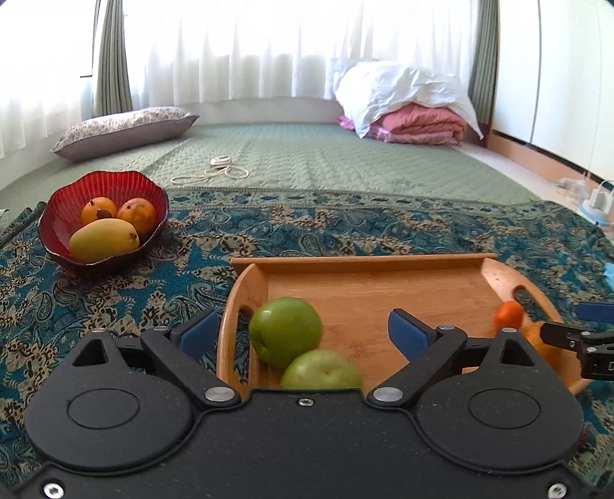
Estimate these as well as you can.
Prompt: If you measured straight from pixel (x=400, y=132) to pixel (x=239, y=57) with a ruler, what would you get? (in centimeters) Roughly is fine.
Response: I get 94 cm.

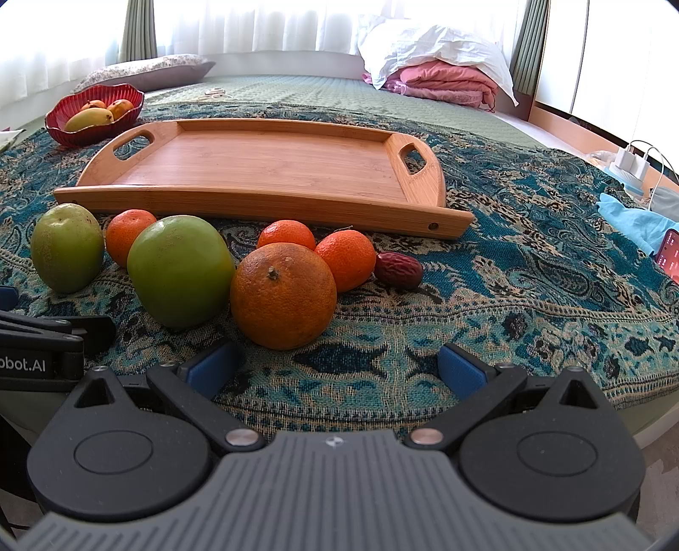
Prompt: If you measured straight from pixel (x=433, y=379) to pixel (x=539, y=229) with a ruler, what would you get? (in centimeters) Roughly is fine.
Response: I get 25 cm.

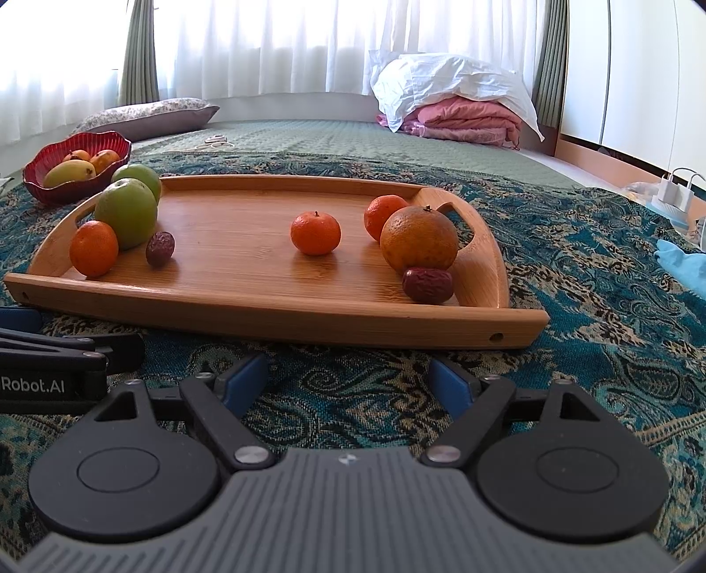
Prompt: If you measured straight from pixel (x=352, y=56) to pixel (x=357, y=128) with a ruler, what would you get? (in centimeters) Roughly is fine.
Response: I get 50 cm.

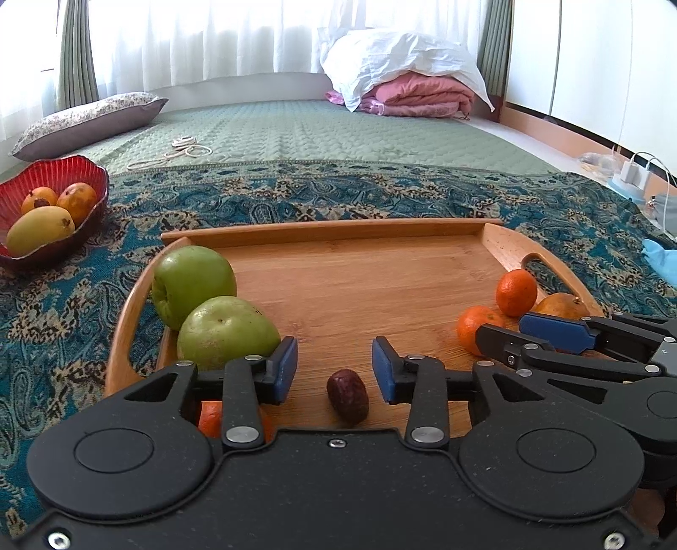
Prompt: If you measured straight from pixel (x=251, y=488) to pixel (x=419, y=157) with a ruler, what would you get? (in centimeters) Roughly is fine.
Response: I get 71 cm.

